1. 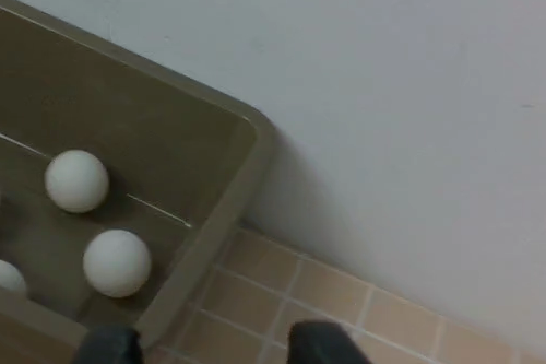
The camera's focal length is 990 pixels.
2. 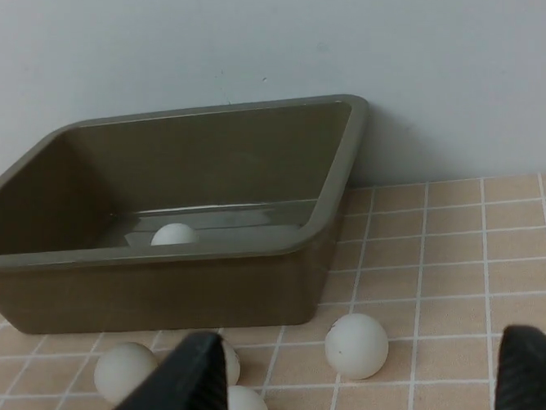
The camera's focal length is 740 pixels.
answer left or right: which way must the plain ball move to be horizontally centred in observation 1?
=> right
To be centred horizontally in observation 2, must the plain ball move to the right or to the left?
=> left
